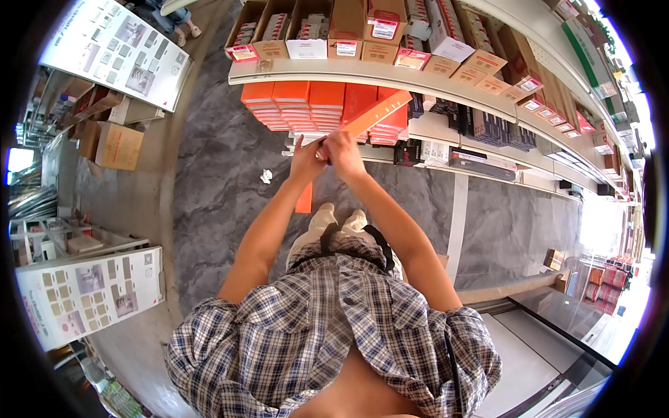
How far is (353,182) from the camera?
464mm

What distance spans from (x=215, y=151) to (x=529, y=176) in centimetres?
281.1

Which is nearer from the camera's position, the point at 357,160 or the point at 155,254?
the point at 357,160

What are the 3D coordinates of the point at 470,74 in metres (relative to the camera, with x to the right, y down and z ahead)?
(0.364, -0.339, 0.407)

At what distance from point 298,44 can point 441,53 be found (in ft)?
1.129

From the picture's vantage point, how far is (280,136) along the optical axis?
1.446 metres

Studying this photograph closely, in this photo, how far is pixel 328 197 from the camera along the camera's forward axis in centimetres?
148.3

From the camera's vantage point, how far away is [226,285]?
289 mm

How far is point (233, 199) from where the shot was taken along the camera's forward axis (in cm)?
144.1

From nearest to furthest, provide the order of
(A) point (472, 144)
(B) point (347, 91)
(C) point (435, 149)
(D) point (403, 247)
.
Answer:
1. (D) point (403, 247)
2. (B) point (347, 91)
3. (A) point (472, 144)
4. (C) point (435, 149)

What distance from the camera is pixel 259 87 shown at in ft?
1.798

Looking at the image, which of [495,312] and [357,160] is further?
[495,312]

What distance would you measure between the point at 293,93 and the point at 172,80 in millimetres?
1813

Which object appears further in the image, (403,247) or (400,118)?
(400,118)

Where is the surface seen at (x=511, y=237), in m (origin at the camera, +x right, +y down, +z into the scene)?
(1.724, 0.346, 1.516)

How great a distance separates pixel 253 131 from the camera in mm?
1499

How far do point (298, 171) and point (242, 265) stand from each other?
0.255 metres

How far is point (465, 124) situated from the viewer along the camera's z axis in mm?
827

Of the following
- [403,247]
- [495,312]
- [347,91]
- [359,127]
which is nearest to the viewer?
[403,247]

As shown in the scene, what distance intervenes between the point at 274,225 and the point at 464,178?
5.145 ft

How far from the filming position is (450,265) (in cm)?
148.8

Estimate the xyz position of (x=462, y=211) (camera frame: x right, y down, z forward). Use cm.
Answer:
(100.8, 8.0, 145.9)

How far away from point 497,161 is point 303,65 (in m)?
1.503
